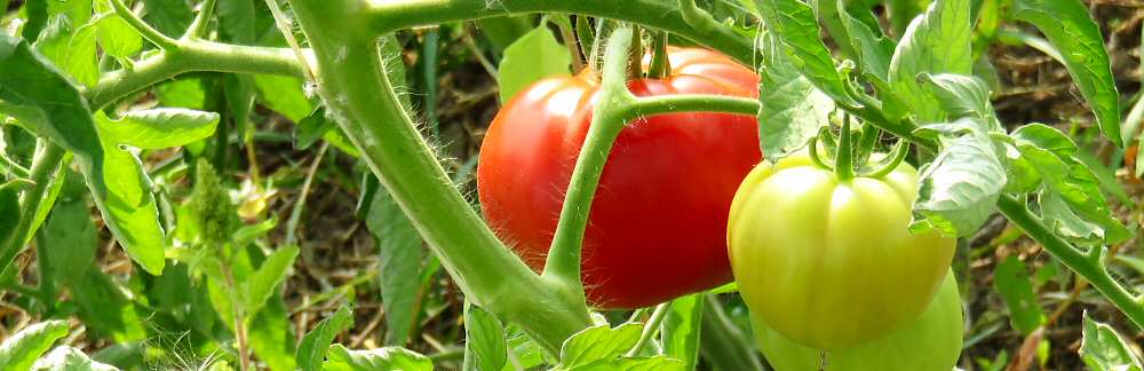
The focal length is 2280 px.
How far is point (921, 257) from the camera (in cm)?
60.2
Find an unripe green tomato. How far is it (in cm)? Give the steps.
Position in the image: (831, 252)
Edge pixels: (728, 222), (940, 284)
Size in the image = √((940 - 728)² + (284 - 222)²) = 221 px
Physical size ≈ 5.9 cm
Depth = focal length × physical size / size in the image = 2280 × 5.9 / 221 = 60.9 cm
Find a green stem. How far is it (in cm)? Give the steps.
Position in the image: (592, 163)
Edge pixels: (559, 279), (628, 30)
Size in the image = √((628 - 559)² + (279 - 30)²) = 258 px
Physical size ≈ 7.1 cm
Depth = focal length × physical size / size in the image = 2280 × 7.1 / 258 = 62.7 cm
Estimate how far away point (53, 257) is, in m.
0.993
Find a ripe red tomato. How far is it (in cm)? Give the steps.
Position in the image: (635, 180)
Edge pixels: (479, 191), (759, 159)
Size in the image = √((759 - 479)² + (191 - 159)²) = 282 px
Physical size ≈ 8.7 cm
Depth = focal length × physical size / size in the image = 2280 × 8.7 / 282 = 70.3 cm
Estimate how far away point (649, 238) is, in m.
0.698
